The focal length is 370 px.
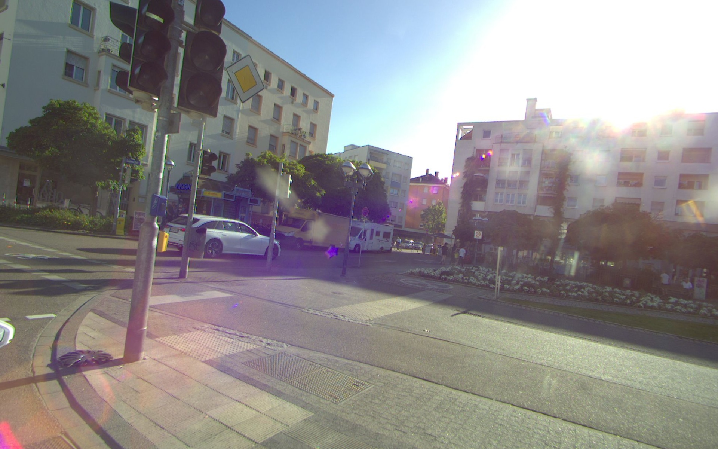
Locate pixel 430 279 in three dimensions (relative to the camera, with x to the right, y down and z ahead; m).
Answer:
(2.80, 1.74, 14.82)

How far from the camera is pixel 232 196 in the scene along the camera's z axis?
22.5 m

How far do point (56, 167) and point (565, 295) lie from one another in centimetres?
2230

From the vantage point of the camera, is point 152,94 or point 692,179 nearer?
point 152,94

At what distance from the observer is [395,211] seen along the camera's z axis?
77.9 m

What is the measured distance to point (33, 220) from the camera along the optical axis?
52.1 ft

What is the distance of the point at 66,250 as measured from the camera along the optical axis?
10790 mm

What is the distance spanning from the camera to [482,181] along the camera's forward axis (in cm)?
5074

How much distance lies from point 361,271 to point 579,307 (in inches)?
312

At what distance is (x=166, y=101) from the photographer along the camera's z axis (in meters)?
3.58

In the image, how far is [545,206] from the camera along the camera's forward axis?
1835 inches

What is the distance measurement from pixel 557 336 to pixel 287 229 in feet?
62.8

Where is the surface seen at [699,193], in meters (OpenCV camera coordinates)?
(36.30, -4.23, 39.56)

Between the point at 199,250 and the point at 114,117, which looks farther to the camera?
the point at 114,117

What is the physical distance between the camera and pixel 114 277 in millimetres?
7699

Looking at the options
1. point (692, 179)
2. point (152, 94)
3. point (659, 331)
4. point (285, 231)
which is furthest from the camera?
point (692, 179)

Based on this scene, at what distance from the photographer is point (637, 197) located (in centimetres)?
4227

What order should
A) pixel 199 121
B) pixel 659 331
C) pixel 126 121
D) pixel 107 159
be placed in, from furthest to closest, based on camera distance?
pixel 126 121, pixel 107 159, pixel 659 331, pixel 199 121

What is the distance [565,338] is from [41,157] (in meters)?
22.2

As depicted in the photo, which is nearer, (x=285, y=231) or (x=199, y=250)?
(x=199, y=250)

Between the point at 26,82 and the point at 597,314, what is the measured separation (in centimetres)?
3088

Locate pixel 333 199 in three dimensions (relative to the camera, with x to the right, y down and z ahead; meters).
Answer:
(-2.26, -2.80, 31.07)

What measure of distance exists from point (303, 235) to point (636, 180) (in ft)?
137
